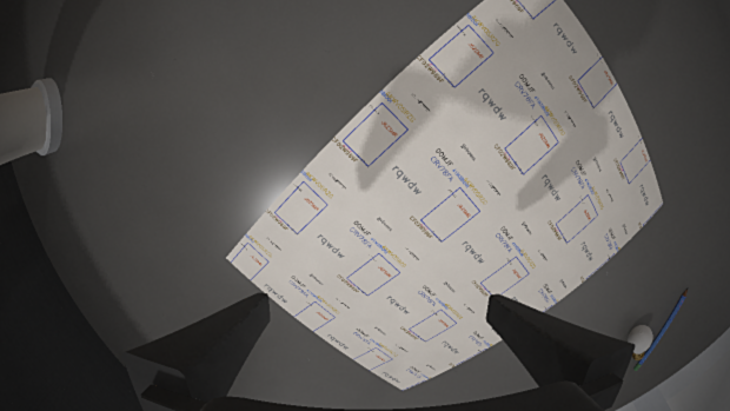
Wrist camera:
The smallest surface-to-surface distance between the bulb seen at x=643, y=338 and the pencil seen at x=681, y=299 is 0.040 m.
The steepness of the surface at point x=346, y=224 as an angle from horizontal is 0°.
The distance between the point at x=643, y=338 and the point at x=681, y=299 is 0.083 m.
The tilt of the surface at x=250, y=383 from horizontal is 0°.
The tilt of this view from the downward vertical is 23°.
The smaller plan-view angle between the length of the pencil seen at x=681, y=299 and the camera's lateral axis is 87°.
